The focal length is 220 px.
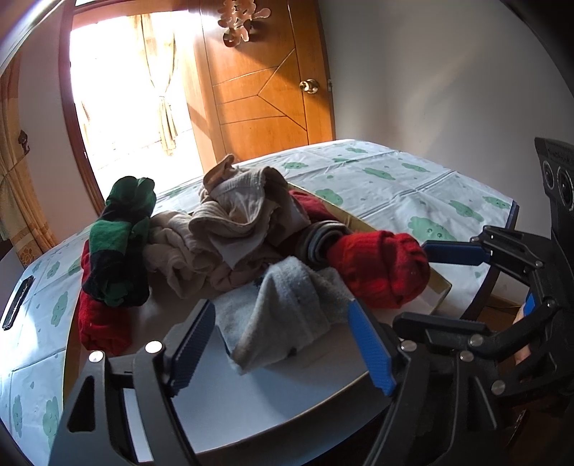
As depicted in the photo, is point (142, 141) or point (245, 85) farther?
point (142, 141)

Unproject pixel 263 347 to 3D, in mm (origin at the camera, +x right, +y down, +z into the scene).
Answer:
(-10, 58, 115)

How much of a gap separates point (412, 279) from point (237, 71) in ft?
3.848

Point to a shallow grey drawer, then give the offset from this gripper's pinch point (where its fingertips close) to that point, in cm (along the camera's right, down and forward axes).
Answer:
[280, 401], offset (0.0, 6.3, -1.8)

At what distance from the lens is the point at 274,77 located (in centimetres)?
77.2

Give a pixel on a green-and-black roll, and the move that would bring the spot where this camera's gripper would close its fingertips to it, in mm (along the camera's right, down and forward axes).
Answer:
[121,244], offset (-126, -36, 11)

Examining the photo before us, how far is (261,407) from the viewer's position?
110 millimetres

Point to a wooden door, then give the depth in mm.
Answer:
[258,79], 809 mm

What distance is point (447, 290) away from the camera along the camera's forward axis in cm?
12.3

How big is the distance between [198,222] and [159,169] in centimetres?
276.3

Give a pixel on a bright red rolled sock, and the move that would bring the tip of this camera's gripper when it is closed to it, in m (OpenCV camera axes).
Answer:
[380, 265], offset (0.069, -0.021, 0.010)

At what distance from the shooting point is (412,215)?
0.853 feet

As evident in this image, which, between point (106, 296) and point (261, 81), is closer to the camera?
point (106, 296)

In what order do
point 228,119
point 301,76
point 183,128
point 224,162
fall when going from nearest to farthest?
point 224,162
point 301,76
point 228,119
point 183,128

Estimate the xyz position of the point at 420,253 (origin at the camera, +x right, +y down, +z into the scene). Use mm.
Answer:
(95, 5, 129)

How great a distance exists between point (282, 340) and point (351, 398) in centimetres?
5.9

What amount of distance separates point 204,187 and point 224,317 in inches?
4.97

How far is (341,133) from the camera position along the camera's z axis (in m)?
0.880

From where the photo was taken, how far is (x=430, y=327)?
7.6cm

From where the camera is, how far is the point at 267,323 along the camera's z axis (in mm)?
118

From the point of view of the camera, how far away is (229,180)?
0.621 ft

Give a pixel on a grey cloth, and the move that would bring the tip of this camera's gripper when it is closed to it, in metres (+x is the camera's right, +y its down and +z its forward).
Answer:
(287, 308), offset (0.004, 0.001, -0.007)
